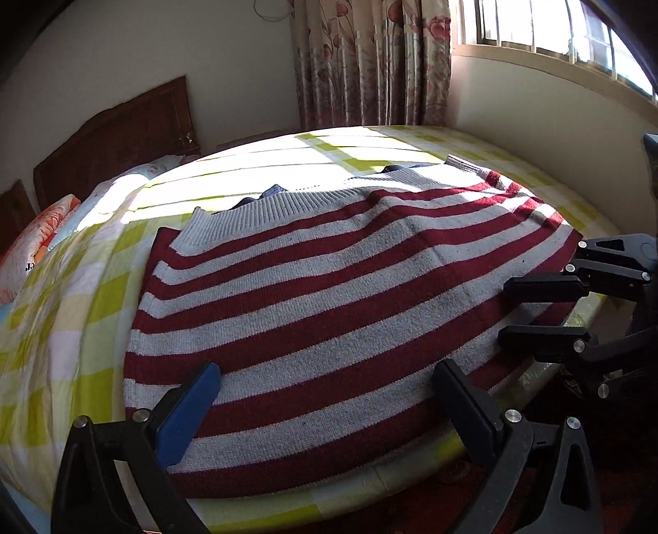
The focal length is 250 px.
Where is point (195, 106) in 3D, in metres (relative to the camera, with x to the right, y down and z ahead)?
(-0.880, -1.179, 1.203)

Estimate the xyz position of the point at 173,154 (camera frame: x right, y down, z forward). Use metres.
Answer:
(-1.013, -0.854, 1.281)

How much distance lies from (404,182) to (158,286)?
0.759 ft

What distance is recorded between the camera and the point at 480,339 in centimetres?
11.2

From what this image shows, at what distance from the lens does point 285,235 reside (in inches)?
6.79

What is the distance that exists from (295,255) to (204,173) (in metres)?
0.319

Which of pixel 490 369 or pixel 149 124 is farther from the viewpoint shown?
pixel 149 124

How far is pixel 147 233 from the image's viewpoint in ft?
0.780

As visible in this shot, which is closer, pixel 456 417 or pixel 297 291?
pixel 456 417

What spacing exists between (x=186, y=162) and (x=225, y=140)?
1.403 feet

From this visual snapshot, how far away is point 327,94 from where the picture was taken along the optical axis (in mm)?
1065

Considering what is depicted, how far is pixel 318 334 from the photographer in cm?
11.9

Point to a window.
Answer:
[554,32]

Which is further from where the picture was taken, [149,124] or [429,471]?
[149,124]

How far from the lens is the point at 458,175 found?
254mm

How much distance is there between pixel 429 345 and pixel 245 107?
1.832 metres

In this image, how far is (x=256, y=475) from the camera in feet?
0.255

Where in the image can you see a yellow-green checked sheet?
[82,311]

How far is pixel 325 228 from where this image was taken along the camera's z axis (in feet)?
0.575
